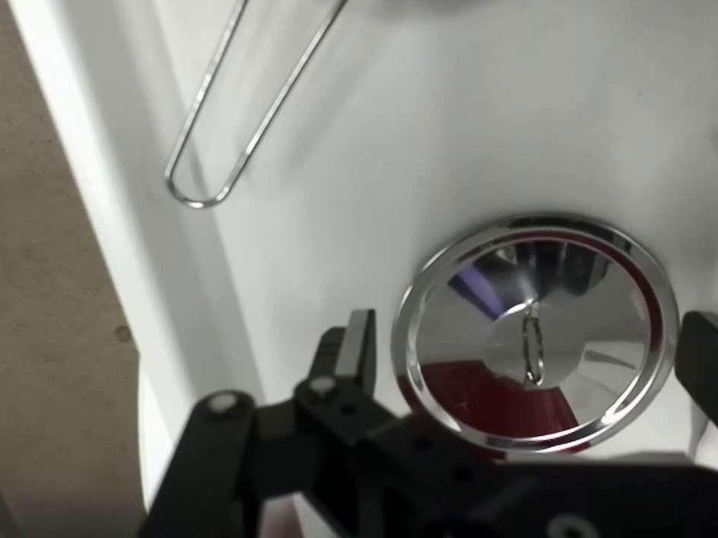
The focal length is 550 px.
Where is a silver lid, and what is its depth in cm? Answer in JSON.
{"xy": [456, 334], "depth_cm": 19.7}
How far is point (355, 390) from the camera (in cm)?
11.5
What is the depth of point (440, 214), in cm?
18.6
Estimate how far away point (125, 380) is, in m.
1.115
